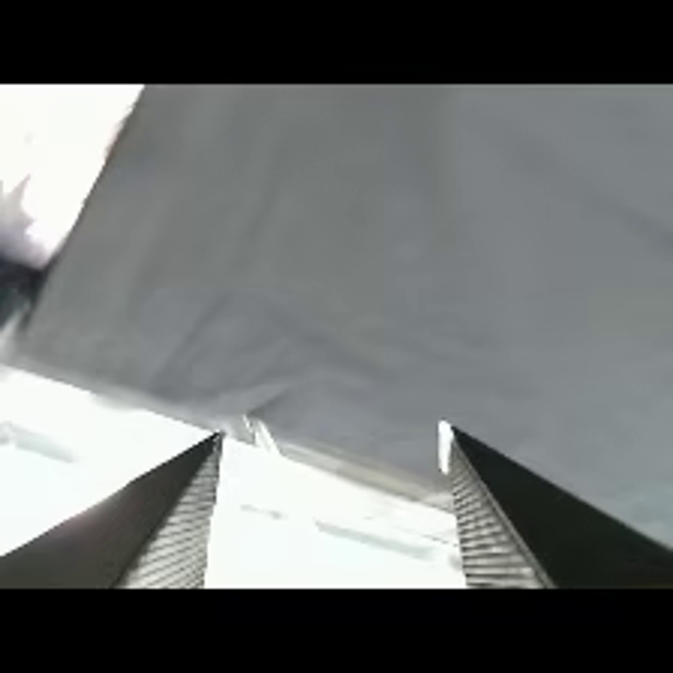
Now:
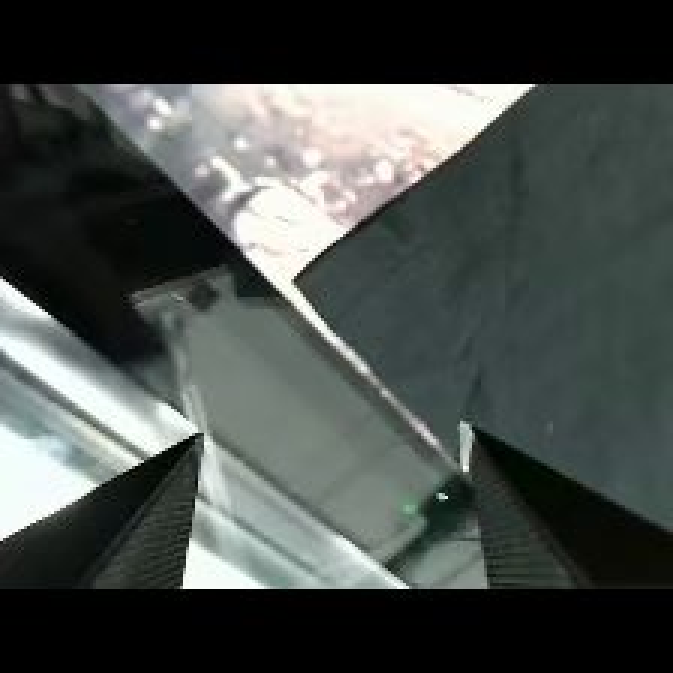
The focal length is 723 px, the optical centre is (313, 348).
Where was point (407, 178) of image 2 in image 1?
[114, 125]
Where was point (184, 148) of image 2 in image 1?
out of view
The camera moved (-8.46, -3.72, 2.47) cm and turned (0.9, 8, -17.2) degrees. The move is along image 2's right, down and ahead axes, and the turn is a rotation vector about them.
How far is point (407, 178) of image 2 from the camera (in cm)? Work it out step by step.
Same point in image 1: (114, 125)
Lens distortion: small
With the camera's turn undone = (114, 125) rotated by (-0.9, -8, 17.2) degrees = (81, 62)
Parallax in x = 81 - 407 = -326 px
Pixels from centre = 81 - 313 = -232 px
Depth = (focal length × move right - pixels from centre × move ahead) / parallax = (723 × (-8.46) - (-232) × 2.47) / (-326) = (-6116.58 - (-573.04)) / (-326) = -5543.54 / (-326) = 17.0 cm
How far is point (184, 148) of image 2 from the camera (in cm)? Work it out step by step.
Same point in image 1: out of view, so can't triangulate
Depth ≈ 15.0 cm
